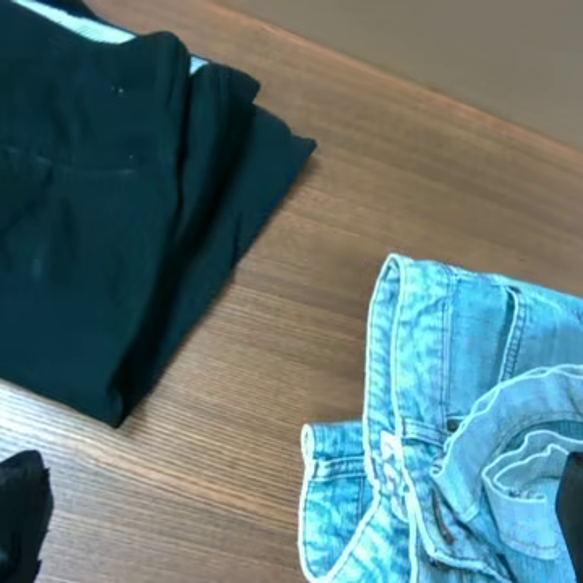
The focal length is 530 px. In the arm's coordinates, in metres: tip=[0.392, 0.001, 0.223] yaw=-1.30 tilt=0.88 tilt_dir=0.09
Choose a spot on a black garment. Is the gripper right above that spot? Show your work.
Black garment: pixel (39, 180)
Spot straight below the gripper: (218, 505)
Error right in the image ≈ -0.125 m
Error up in the image ≈ 0.181 m
Image right, in the arm's axes = (cos(yaw), sin(yaw)) = (cos(-1.30), sin(-1.30)) = (0.267, -0.964)
Image up, in the arm's axes = (-sin(yaw), cos(yaw)) = (0.964, 0.267)
Move = error right × image right + error up × image up = -0.125 × (0.267, -0.964) + 0.181 × (0.964, 0.267) = (0.141, 0.169) m
Target = tip + move = (0.392, 0.001) + (0.141, 0.169) = (0.533, 0.170) m
Distance to move = √(0.141² + 0.169²) = 0.220 m
Lined up (within 0.02 m)? 0.220 ≥ 0.02, so no
